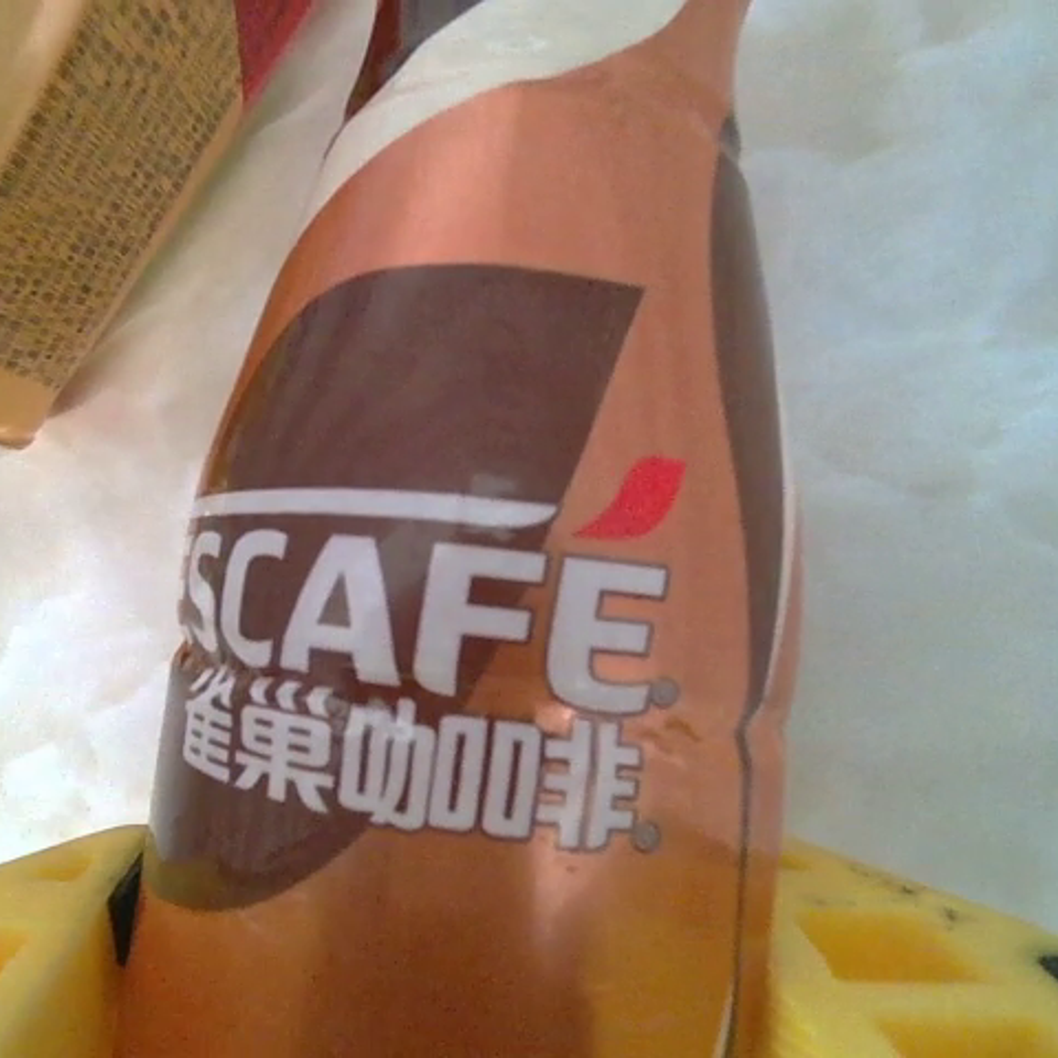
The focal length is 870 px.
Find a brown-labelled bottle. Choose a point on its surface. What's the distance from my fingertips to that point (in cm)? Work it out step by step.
Where the fingertips would meet: at (409, 866), depth ≈ 9.3 cm
Brown-labelled bottle: at (470, 787), depth ≈ 5.8 cm
Forward = object depth − fingertip depth = 5.8 − 9.3 = -3.5 cm
Right of the fingertips ≈ 0.4 cm
Down from the fingertips ≈ -1.9 cm
Distance = √(forward² + right² + down²) = √((-3.5)² + 0.4² + (-1.9)²) = 4.0 cm
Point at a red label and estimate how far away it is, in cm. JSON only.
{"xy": [258, 34], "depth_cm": 13.3}
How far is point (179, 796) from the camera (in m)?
0.069
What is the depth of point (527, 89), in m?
0.066
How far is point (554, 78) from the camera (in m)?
0.066
